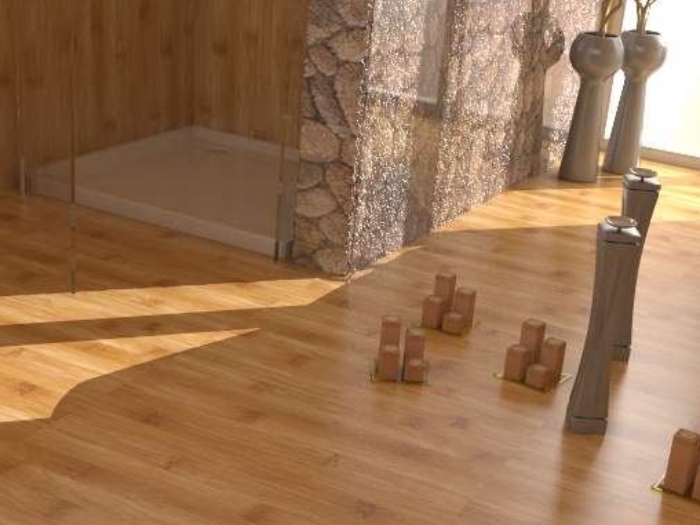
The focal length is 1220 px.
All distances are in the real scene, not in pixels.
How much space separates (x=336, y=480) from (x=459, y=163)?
174 cm

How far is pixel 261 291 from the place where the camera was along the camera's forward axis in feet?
10.8

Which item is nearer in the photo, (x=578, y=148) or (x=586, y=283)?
(x=586, y=283)

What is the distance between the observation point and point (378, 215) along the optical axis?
3456 mm

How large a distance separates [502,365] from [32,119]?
1572 millimetres

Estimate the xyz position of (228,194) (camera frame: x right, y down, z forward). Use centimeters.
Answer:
(-40, -22, 404)

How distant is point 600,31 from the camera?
4450 millimetres

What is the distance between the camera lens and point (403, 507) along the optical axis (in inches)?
90.2

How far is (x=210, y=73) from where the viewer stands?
184 inches

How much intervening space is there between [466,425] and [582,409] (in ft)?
0.83

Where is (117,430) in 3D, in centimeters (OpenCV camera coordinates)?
(-47, 34, 249)

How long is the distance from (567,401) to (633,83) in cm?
222

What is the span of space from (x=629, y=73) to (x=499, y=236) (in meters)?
1.15

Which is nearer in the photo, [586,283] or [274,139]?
[586,283]

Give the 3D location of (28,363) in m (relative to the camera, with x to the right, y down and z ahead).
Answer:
(-0.72, 0.23, 2.75)

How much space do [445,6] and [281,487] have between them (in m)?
1.72

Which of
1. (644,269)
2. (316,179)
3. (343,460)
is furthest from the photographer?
(644,269)

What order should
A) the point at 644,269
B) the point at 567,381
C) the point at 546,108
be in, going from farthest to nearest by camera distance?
the point at 546,108 → the point at 644,269 → the point at 567,381

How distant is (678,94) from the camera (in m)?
4.97

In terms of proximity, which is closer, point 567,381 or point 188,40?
point 567,381

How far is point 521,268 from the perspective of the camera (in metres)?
3.64

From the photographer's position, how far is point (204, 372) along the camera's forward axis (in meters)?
2.78

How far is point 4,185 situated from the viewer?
3.92 meters
